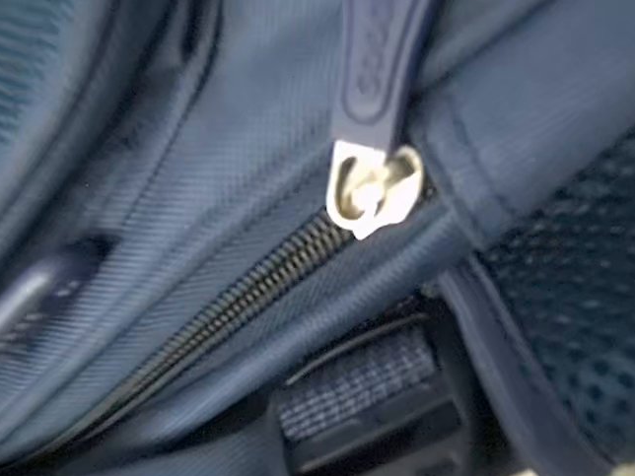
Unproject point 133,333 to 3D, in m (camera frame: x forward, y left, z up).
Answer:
(0.118, 0.031, -0.016)

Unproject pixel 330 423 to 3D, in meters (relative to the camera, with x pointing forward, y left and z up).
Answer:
(0.097, -0.002, -0.026)

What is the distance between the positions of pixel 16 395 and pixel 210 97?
2.59 inches

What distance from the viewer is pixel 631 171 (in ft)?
0.29

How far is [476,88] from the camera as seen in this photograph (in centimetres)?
8.8

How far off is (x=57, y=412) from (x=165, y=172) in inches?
1.96

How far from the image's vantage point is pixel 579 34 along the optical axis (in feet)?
0.27

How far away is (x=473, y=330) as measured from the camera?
3.62 inches

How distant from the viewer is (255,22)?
10.1 centimetres

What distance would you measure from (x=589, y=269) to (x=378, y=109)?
1.37 inches

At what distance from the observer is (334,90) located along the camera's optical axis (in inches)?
3.68

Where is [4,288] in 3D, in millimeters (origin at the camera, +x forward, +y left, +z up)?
(122, 53, -9)

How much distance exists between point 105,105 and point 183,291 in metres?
0.03

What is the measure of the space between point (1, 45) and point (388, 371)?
7.8 cm

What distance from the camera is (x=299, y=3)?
0.316ft

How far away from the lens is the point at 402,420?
0.09 metres

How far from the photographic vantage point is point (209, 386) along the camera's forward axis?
4.62 inches
